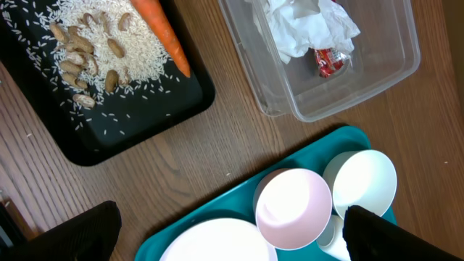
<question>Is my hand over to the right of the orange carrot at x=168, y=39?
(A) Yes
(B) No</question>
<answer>A</answer>
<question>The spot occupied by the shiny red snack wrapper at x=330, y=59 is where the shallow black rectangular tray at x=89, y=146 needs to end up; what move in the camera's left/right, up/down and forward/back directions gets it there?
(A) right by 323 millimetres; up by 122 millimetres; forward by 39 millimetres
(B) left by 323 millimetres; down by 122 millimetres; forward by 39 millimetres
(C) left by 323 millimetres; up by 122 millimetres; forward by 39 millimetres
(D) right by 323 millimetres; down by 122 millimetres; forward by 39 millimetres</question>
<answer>A</answer>
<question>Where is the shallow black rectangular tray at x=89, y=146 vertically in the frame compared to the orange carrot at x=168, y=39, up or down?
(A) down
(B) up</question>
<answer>A</answer>
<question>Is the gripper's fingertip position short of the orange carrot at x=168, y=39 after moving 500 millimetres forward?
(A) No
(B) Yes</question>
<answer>A</answer>
